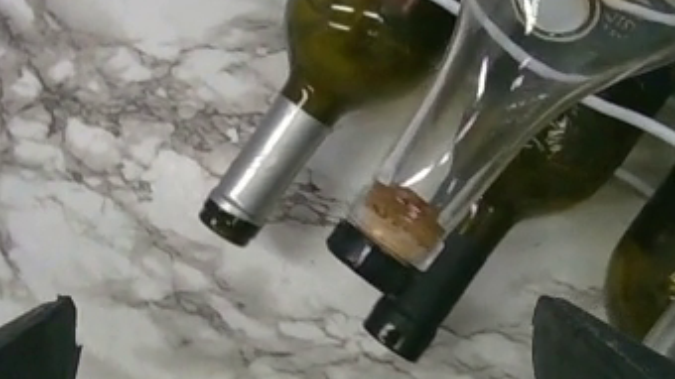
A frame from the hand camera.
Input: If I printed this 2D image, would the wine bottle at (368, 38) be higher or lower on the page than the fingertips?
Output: Higher.
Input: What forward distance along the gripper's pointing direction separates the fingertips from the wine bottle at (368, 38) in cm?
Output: 18.9 cm.
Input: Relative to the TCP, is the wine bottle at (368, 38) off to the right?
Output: Yes.
